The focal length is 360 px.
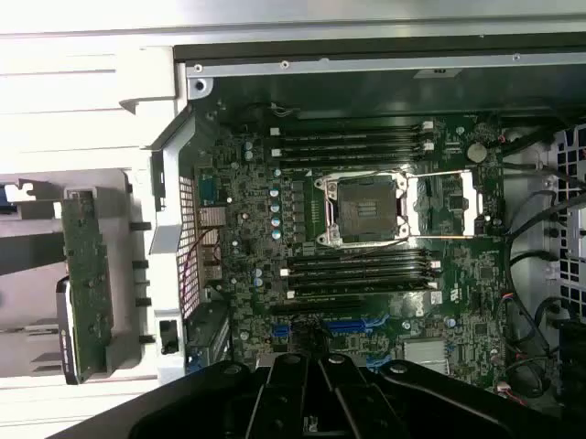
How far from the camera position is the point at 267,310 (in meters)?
0.362

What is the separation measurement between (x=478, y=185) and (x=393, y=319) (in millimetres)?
161

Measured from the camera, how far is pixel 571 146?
1.157 feet

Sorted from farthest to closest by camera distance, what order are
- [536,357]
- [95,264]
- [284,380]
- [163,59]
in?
[536,357] → [95,264] → [163,59] → [284,380]

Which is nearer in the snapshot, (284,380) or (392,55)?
(284,380)

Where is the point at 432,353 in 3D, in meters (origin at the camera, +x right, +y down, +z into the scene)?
(0.142, 0.132, 0.363)

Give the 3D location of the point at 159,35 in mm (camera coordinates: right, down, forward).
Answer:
(-136, -193, 366)

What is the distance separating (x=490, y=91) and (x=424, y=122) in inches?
2.77

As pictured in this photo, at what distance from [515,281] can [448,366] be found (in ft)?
0.387

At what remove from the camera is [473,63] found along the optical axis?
210mm

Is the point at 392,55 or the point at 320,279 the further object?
the point at 320,279

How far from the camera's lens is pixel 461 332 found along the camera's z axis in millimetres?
367

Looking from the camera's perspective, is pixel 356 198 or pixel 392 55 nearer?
pixel 392 55

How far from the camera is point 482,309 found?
36.6cm

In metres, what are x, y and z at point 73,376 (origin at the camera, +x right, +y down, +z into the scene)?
(-0.184, 0.128, 0.300)

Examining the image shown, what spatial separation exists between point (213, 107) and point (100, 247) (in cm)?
17.8

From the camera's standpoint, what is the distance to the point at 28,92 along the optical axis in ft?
1.202

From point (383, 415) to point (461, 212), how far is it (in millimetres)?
326

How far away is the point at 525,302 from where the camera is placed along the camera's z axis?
1.261ft

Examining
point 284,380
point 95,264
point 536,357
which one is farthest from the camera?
point 536,357

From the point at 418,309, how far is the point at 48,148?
1.362 feet

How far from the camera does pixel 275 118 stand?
0.341 metres

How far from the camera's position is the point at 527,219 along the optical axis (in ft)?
1.207
